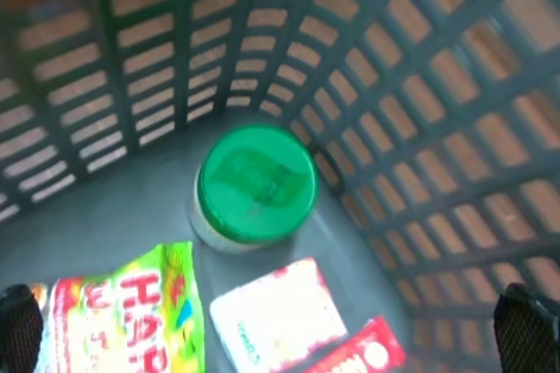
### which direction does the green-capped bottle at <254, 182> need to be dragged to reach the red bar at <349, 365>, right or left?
right

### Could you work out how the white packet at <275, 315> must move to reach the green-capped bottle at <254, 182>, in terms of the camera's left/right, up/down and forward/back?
left: 0.012 meters, then up: 0.088 meters, then back: 0.037 meters

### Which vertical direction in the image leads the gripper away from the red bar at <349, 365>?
up

